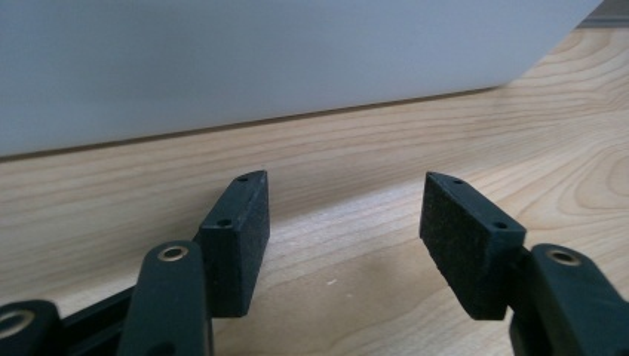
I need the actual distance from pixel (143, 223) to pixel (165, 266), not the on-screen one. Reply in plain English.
Straight line: 1.8 inches.
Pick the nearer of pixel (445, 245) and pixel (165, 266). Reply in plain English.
I'd say pixel (165, 266).
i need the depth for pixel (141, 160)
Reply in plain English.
Roughly 4.3 inches from the viewpoint.
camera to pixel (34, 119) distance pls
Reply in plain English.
Close to 3.4 inches.
